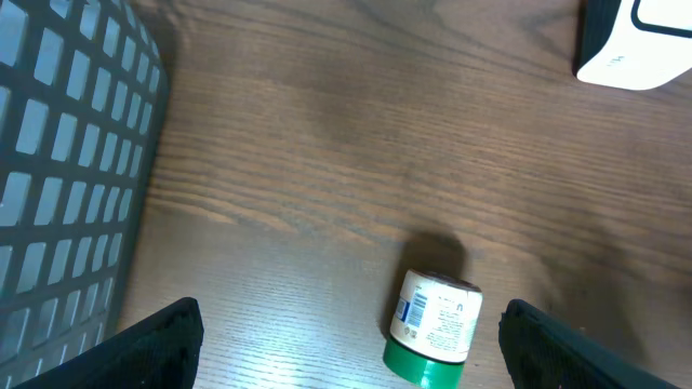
From the wrist camera, does the grey slotted basket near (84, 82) show up left or right of the gripper? left
Using the camera on my hand, how far up or down is the grey slotted basket from where I point? Use cm. Roughly is fine. Number only. Count down as positive. -4
How much does the wrist need to advance for the fingertips to be even with the grey slotted basket? Use cm. Roughly is fine. Number only. 14
